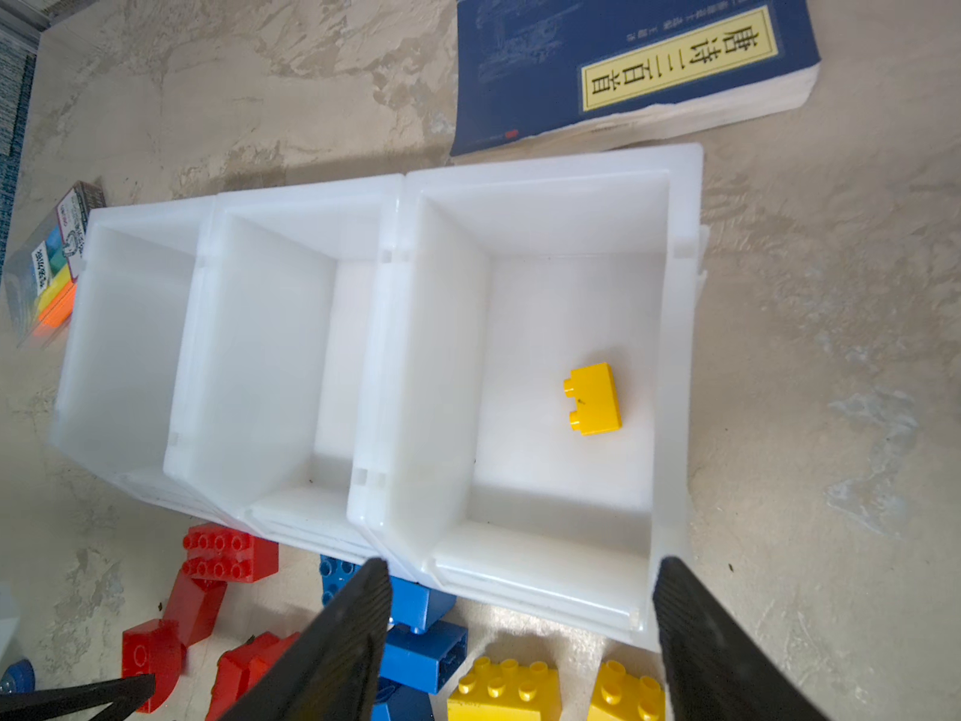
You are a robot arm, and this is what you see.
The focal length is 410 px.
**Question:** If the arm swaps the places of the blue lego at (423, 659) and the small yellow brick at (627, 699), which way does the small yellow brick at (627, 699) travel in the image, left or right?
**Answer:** left

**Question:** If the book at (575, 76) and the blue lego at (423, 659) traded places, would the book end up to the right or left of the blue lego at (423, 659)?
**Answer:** left

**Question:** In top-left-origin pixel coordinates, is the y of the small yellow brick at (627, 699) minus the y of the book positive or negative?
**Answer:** positive

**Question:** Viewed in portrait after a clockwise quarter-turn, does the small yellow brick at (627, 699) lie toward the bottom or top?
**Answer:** bottom

